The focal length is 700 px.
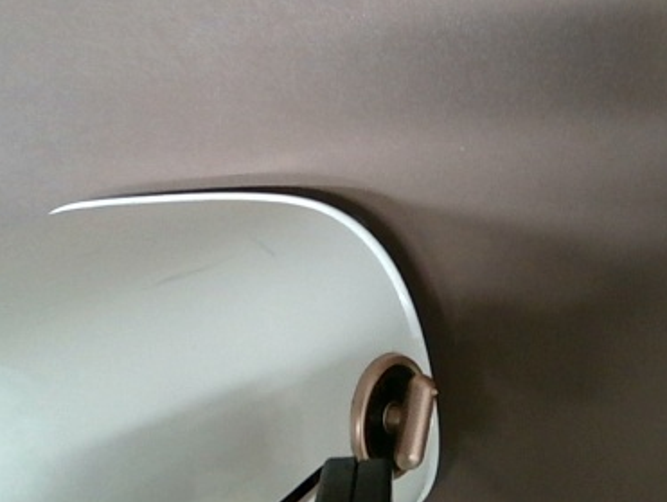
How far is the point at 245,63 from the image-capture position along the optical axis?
0.270 m

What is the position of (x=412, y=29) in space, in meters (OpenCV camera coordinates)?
(0.026, -0.072, 0.222)

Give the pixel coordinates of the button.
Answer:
(396,412)

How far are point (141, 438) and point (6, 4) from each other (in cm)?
27.4

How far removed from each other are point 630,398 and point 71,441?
0.537ft

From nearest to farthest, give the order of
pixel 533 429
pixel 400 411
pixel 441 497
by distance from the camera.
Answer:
pixel 400 411 < pixel 533 429 < pixel 441 497

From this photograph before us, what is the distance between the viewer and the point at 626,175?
19.5 centimetres

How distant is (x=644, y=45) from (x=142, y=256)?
15.8 centimetres

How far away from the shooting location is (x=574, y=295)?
0.217 meters

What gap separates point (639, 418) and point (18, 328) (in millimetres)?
183

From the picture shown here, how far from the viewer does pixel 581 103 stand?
19.6 cm

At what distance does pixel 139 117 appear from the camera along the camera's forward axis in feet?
1.045

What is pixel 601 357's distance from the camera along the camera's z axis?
21.7 centimetres

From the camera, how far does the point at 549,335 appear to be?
8.92 inches

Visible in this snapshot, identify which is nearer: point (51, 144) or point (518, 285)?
point (518, 285)

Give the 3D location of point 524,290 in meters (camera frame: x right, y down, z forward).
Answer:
(0.064, 0.013, 0.227)

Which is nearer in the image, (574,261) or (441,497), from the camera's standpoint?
(574,261)

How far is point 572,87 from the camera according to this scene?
196 millimetres
